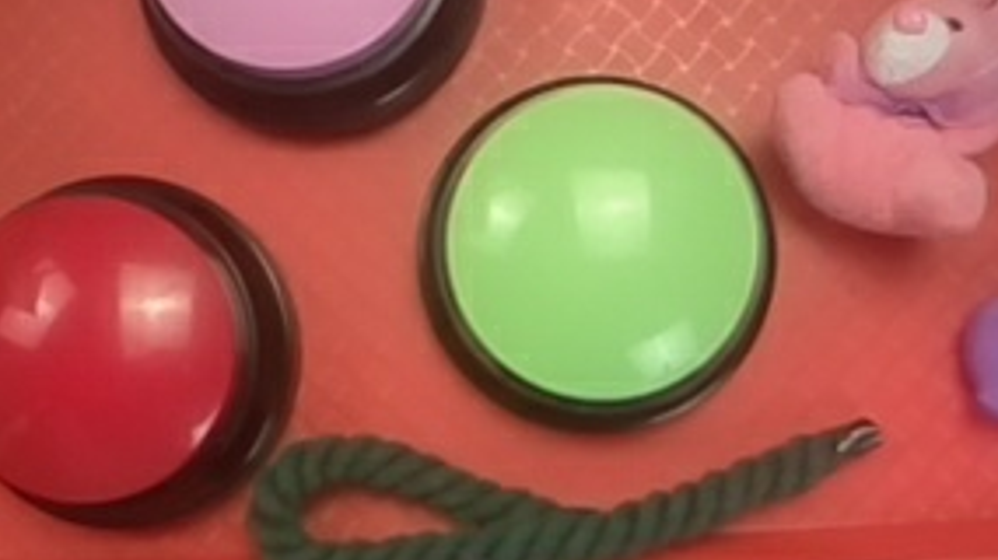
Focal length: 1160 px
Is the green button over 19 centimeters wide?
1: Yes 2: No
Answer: 2: No
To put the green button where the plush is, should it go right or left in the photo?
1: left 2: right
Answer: 2: right
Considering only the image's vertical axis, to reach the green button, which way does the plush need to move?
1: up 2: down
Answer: 2: down
